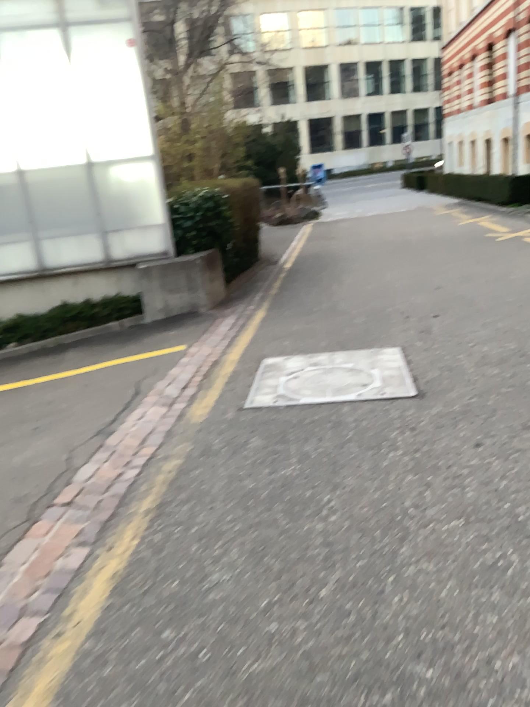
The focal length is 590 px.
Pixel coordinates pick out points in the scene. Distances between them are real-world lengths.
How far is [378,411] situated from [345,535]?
1275 millimetres

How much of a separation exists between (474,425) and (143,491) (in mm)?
1768

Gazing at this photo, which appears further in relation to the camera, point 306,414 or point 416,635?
point 306,414

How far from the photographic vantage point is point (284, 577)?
2166 mm

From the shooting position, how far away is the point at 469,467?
2.76m

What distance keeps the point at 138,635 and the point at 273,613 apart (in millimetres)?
456

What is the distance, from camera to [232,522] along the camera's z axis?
8.46 feet

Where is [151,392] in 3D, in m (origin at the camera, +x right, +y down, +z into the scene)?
(-0.82, 0.34, 4.32)

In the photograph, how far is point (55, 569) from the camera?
2373 millimetres

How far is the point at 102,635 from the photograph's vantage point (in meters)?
1.99

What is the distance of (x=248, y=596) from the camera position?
209 cm

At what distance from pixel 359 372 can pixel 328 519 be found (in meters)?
1.80

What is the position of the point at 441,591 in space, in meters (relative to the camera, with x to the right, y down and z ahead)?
(0.60, 0.82, 1.99)

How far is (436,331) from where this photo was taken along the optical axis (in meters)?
4.87

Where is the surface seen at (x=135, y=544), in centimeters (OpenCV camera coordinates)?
(-54, 84, 249)

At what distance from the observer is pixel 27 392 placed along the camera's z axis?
483 cm

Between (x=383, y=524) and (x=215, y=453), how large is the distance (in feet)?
3.77

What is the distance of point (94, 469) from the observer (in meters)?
3.16

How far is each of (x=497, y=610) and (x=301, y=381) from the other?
239 cm
